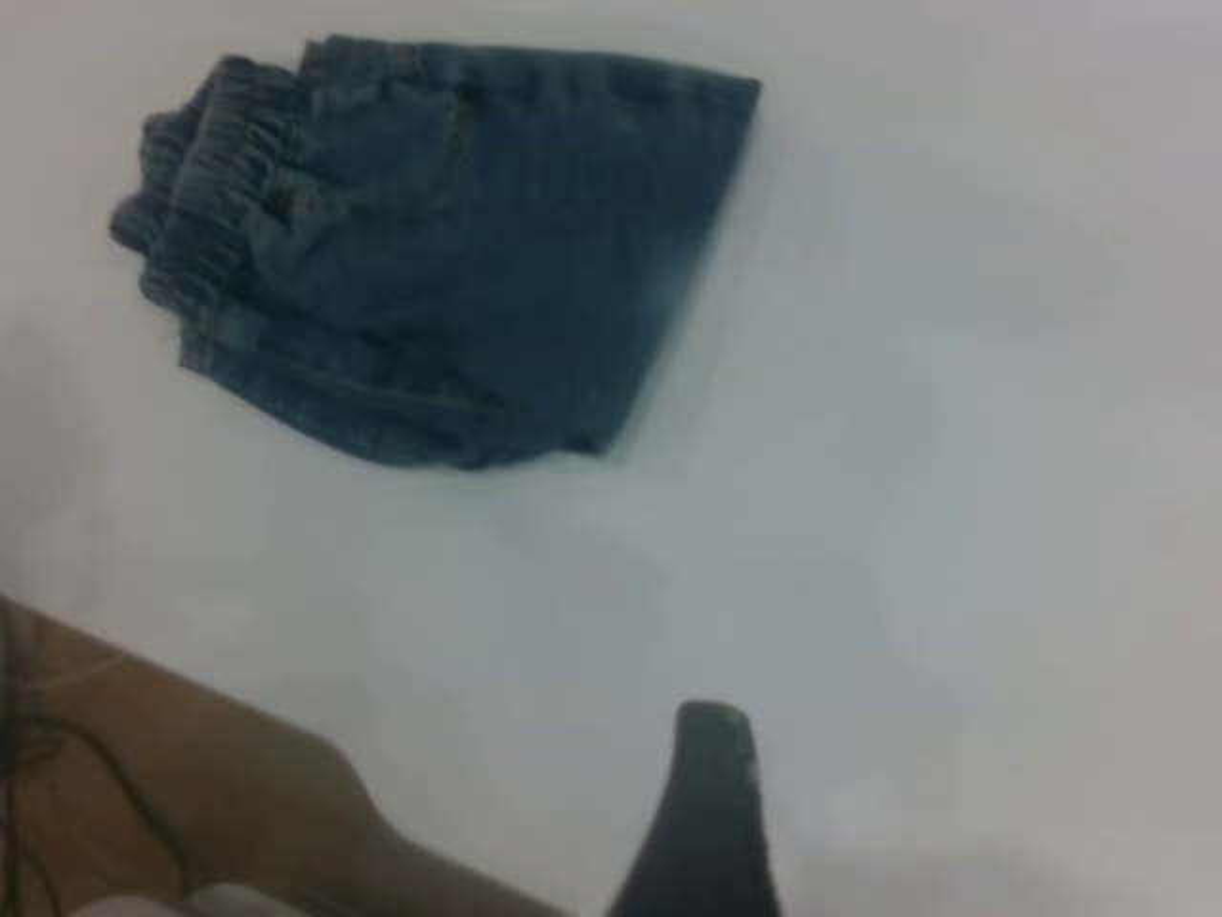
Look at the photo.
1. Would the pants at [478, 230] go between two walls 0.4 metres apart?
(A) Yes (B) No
A
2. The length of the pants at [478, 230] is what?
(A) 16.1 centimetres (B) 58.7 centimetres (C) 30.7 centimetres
C
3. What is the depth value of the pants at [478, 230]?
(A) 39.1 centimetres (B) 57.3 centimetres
B
